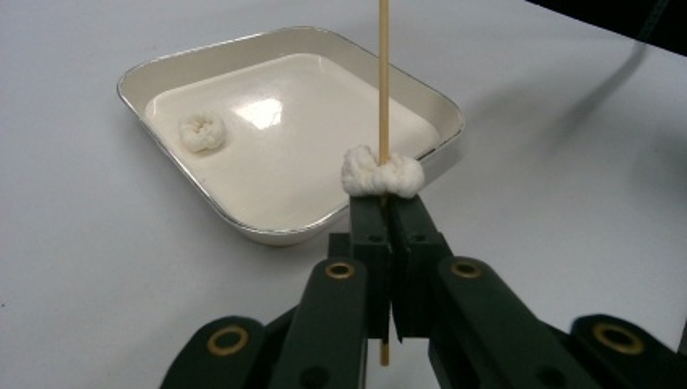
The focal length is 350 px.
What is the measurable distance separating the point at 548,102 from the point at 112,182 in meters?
0.289

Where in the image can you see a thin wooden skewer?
(383, 81)

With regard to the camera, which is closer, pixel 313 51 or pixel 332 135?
pixel 332 135

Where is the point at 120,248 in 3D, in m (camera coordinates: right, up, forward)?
(-0.089, -0.021, 0.139)

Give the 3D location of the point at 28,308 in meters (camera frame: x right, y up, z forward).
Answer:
(-0.108, -0.039, 0.119)

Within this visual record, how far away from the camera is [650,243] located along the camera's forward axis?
0.176m

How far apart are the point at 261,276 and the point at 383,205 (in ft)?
0.243

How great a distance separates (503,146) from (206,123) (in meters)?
0.174

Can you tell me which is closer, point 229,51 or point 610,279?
point 610,279

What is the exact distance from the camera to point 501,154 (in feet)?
0.697

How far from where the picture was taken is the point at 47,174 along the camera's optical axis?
160mm

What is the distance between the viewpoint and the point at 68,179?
159 mm

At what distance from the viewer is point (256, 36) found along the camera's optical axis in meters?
0.238

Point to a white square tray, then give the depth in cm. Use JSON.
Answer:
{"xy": [284, 230], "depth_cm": 13.1}

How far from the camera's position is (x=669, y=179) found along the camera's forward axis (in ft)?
0.705

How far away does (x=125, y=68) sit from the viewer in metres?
0.225

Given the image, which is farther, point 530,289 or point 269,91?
point 269,91

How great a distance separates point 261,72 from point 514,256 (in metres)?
0.191

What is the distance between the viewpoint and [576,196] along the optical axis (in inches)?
7.65
